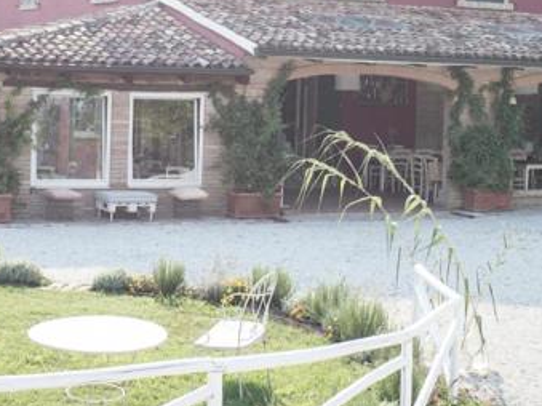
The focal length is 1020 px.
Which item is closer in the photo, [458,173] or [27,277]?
[27,277]

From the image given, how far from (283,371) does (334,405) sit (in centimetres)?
258

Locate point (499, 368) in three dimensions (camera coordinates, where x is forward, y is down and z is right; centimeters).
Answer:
(932, 146, 202)

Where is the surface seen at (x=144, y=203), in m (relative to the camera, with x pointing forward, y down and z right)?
(17.55, 0.01, -2.19)

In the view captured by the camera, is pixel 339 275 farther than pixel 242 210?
No

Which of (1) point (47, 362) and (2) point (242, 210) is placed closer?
(1) point (47, 362)

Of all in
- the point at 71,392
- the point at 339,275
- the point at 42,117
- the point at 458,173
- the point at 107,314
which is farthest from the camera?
the point at 458,173

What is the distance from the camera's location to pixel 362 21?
20.4 meters

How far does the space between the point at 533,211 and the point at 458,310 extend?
44.1ft

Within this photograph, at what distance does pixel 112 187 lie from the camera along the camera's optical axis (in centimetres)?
1774

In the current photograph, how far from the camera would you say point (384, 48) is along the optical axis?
18.4 m

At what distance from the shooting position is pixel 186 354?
9060mm

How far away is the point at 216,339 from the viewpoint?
337 inches

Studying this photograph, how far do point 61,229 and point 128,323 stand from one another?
904 cm

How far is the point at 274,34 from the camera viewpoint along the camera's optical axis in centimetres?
1824

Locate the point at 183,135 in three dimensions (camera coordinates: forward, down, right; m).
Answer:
(18.24, -1.23, -1.59)

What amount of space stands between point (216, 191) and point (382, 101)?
7225mm

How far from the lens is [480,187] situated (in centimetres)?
2024

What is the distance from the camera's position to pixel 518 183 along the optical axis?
71.0 ft

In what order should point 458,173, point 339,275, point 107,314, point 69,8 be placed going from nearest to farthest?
1. point 107,314
2. point 339,275
3. point 458,173
4. point 69,8

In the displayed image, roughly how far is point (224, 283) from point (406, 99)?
13769 millimetres

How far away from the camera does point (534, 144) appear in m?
25.1

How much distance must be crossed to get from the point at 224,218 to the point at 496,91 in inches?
245
